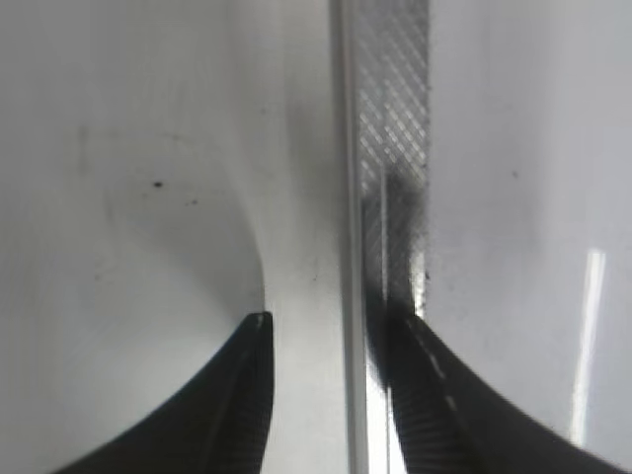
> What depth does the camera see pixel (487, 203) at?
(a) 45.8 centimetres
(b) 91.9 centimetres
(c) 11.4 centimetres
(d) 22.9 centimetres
(c) 11.4 centimetres
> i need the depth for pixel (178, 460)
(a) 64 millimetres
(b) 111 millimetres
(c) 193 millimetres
(a) 64 millimetres
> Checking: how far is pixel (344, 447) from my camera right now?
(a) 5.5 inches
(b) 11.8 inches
(a) 5.5 inches
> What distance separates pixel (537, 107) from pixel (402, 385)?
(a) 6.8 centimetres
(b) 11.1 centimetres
(a) 6.8 centimetres
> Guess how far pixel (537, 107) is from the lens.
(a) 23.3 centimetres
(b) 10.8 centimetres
(b) 10.8 centimetres
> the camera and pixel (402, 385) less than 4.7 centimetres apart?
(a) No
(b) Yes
(a) No
